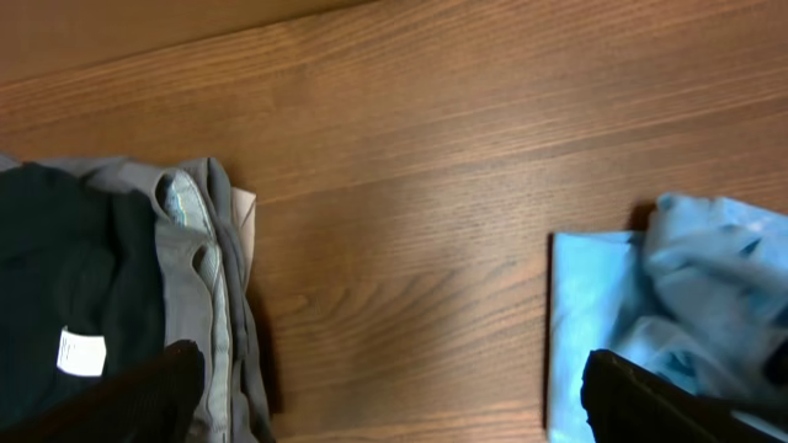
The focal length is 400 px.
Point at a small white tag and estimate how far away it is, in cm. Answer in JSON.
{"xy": [83, 350], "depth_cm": 26.9}
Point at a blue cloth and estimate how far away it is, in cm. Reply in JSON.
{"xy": [671, 291], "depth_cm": 31.3}
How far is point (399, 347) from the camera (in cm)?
35.1
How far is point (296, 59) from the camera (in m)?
0.371
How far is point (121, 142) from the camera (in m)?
0.380
